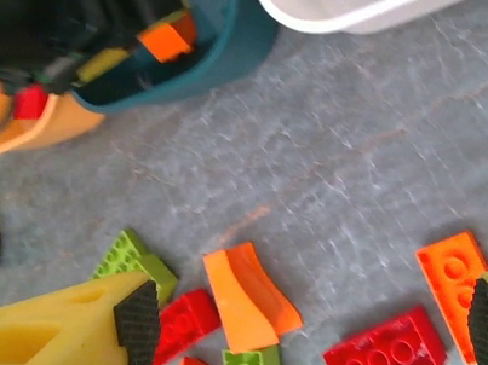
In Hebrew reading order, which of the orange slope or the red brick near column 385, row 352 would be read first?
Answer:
The red brick
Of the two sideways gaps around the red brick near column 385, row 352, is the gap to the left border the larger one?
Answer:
Yes
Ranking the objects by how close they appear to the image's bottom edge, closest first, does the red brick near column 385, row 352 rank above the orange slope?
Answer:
Yes
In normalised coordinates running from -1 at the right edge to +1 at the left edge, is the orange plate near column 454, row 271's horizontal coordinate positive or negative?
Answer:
Negative
